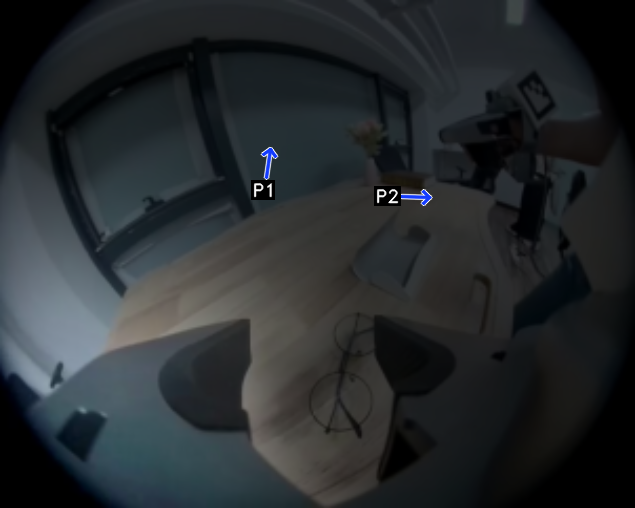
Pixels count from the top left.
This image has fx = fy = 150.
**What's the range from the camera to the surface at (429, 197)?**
Roughly 446 mm.

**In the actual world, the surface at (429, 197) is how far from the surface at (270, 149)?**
Roughly 928 mm.

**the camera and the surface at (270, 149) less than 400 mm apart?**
No.

